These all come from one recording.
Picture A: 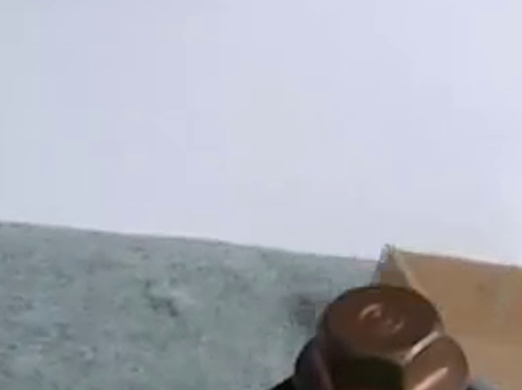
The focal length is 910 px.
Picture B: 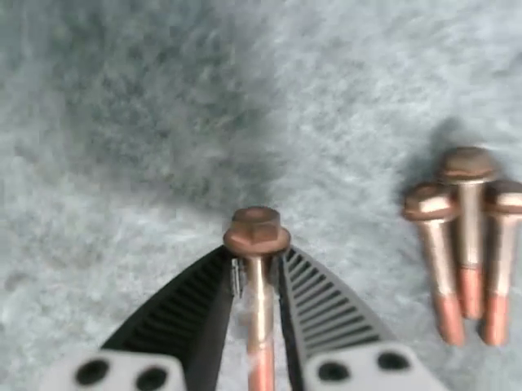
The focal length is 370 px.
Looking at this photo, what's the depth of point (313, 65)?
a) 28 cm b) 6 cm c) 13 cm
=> c)
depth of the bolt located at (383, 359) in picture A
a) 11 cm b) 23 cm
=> a)
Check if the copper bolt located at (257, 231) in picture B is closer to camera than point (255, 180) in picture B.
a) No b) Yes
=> b)
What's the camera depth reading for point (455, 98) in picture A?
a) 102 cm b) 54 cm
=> b)
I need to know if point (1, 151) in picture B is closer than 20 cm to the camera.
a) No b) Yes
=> b)
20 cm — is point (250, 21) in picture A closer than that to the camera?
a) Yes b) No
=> b)
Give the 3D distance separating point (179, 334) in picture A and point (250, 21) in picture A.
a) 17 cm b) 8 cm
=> a)
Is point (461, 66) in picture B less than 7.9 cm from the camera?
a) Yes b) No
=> b)
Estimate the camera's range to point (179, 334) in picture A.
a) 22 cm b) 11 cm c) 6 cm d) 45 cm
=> d)
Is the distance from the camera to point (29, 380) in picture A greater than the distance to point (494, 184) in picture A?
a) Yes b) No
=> b)
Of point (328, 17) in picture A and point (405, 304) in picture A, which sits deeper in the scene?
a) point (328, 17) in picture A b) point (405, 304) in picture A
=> a)
